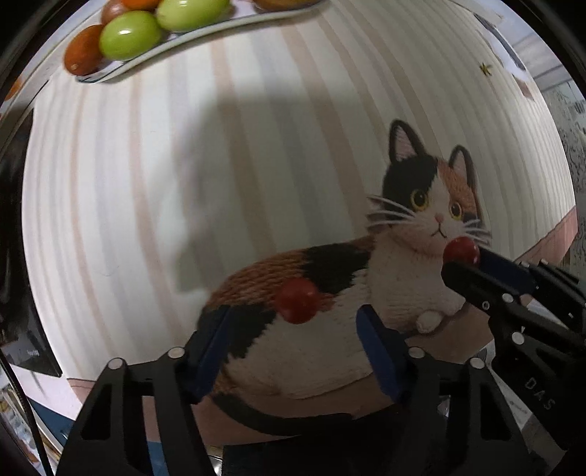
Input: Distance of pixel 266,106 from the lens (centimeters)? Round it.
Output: 13 centimeters.
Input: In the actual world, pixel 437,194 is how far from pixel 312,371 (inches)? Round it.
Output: I'd say 6 inches.
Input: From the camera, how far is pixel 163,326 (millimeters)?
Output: Estimated at 136 millimeters.
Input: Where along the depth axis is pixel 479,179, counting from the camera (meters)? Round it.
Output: Close to 0.15 meters.
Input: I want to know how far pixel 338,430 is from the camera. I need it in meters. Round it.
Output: About 0.15 meters from the camera.
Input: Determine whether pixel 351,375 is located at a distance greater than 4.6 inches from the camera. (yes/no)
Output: yes
